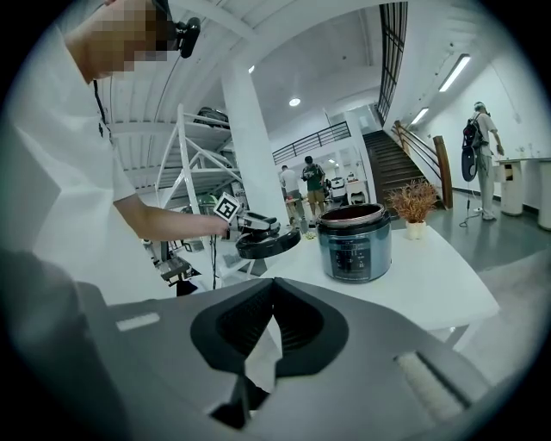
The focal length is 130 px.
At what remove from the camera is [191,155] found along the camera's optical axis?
4.254 ft

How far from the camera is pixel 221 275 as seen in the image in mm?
867

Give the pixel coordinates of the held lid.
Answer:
[266, 244]

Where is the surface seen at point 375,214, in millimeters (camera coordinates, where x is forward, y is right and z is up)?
(292, 257, 2)

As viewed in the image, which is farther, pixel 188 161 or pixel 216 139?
pixel 188 161

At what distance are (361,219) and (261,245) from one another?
11.10 inches

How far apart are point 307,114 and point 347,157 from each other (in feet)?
9.98

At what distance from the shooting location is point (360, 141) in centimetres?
204.0

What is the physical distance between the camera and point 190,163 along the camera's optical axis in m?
1.07

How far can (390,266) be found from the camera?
355 mm

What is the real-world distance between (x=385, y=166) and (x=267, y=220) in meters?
4.13

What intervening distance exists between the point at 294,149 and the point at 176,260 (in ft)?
23.09

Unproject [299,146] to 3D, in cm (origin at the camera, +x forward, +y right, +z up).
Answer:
(643.4, 117.9, 367.1)

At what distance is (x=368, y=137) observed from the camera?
4.36 m

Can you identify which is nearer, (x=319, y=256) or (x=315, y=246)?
(x=319, y=256)

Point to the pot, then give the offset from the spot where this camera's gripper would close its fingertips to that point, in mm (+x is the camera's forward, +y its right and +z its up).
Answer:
[353, 242], offset (194, 201, -16)

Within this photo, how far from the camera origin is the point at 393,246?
17.57 inches

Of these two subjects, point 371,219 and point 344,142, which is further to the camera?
point 344,142

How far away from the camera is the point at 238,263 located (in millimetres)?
1101
